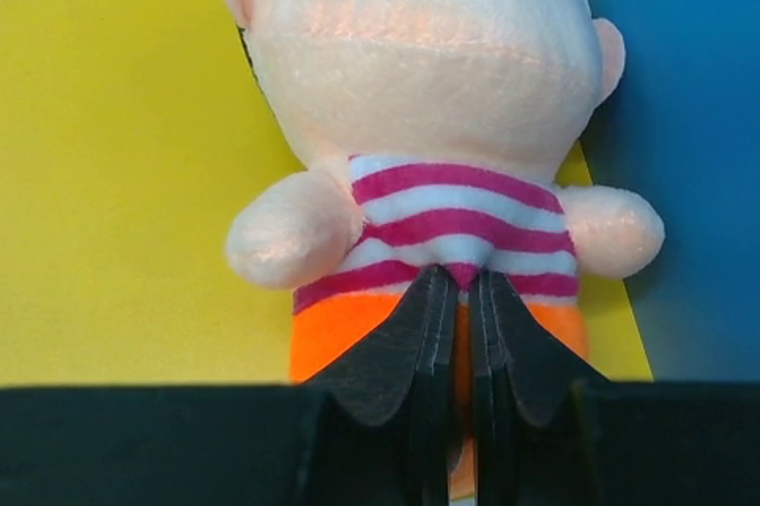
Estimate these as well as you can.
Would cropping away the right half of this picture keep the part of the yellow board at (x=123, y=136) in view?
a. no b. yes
b
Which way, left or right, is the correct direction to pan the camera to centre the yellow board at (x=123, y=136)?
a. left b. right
a
